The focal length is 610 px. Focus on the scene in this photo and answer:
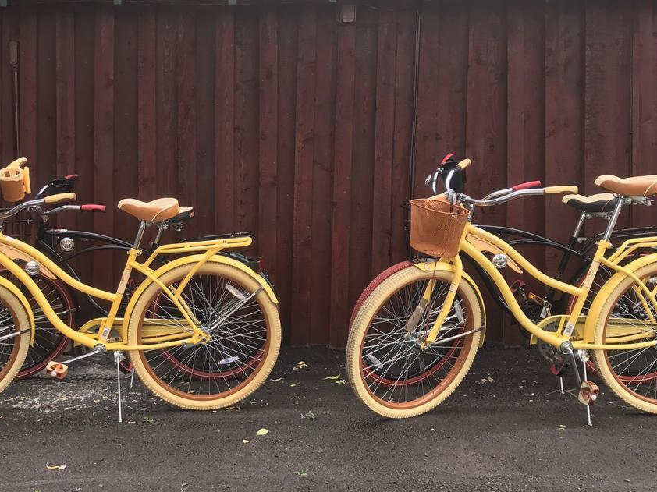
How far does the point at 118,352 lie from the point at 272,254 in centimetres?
137

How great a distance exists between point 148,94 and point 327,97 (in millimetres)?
1240

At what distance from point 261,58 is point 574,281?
7.99ft

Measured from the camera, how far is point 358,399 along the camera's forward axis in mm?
3410

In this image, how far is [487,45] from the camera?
4186 millimetres

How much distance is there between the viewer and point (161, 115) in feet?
13.6

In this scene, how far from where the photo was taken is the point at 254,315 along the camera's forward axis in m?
3.99

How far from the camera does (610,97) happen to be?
13.9 feet

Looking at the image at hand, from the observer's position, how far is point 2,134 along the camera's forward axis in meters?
4.09

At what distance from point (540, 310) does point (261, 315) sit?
5.55 ft

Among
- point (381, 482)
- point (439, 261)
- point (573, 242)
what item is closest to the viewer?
point (381, 482)

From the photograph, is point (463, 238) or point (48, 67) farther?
point (48, 67)

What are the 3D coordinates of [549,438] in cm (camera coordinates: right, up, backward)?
(104, -91, -299)

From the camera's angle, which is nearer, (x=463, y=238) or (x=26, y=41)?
(x=463, y=238)

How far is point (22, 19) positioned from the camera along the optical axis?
13.3 ft

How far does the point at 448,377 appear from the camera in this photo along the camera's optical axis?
10.8 feet

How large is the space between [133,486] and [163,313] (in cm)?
130

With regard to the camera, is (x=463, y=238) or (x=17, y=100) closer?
(x=463, y=238)

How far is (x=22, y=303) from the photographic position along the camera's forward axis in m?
3.10

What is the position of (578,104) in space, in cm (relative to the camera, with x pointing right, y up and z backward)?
(170, 97, -424)

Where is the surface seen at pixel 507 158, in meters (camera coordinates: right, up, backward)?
(1.22, 0.60, -4.23)

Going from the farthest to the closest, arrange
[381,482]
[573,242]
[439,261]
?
1. [573,242]
2. [439,261]
3. [381,482]

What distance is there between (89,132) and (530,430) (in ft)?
10.9
